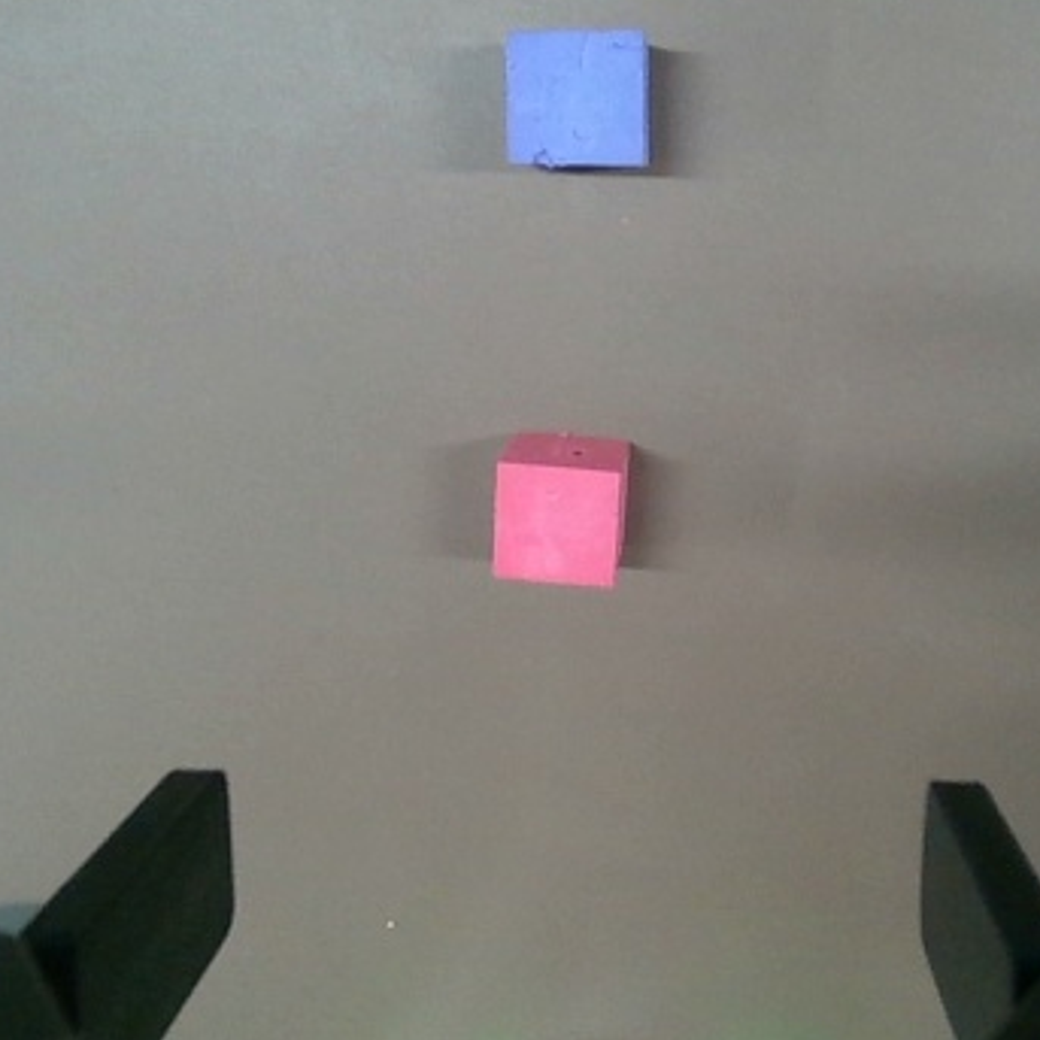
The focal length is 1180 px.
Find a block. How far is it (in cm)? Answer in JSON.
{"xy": [577, 86], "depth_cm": 52.5}
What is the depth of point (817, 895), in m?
0.67
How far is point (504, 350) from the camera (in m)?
0.61
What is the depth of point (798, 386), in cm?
60.9
